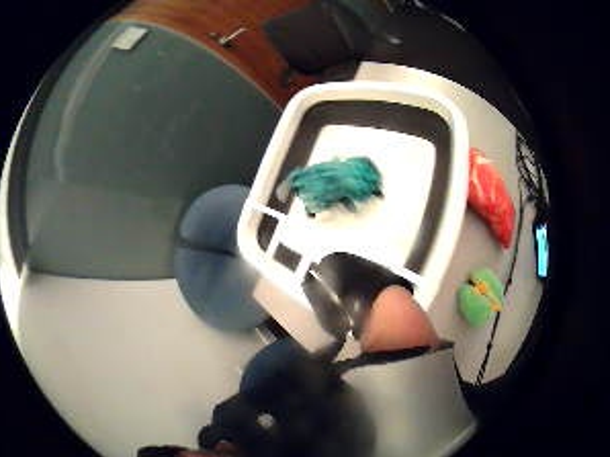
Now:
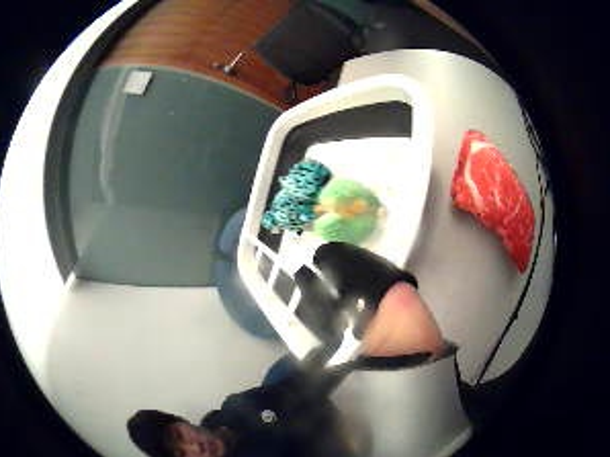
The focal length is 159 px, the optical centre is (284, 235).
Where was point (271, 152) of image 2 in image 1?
[278, 132]
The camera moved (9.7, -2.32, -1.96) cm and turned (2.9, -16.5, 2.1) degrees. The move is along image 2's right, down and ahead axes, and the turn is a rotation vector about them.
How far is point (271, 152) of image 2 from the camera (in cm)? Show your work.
Same point in image 1: (278, 132)
Lens distortion: too large to triangulate
Estimated depth ~ 32.6 cm
